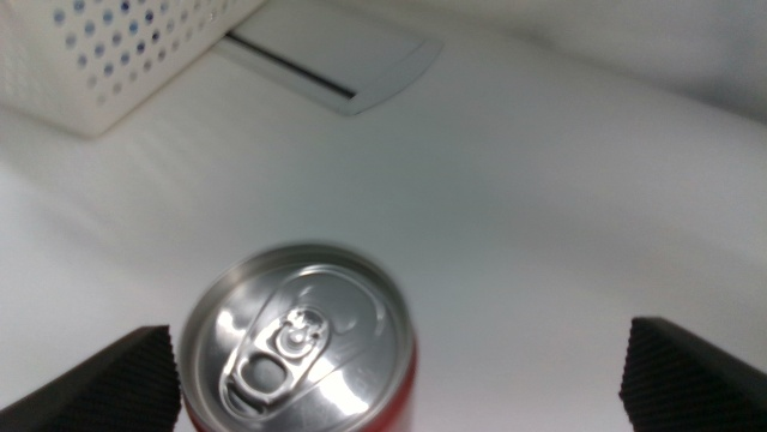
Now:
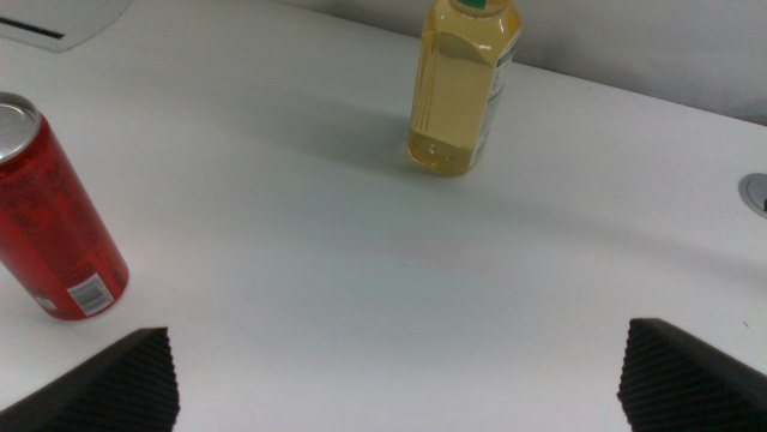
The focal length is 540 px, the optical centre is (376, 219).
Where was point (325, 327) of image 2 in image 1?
out of view
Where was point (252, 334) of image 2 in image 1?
out of view
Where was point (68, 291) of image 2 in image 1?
out of view
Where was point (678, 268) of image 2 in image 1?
out of view
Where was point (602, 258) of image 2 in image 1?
out of view
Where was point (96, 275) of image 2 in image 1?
out of view
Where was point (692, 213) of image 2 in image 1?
out of view
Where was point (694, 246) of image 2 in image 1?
out of view
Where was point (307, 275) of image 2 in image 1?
out of view
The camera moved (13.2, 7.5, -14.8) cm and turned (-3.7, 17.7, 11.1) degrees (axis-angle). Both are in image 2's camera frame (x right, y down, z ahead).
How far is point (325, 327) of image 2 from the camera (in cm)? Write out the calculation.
Same point in image 1: out of view, so can't triangulate
Depth ≈ 36.1 cm
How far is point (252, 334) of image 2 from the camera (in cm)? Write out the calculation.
Same point in image 1: out of view, so can't triangulate
Depth ≈ 35.3 cm
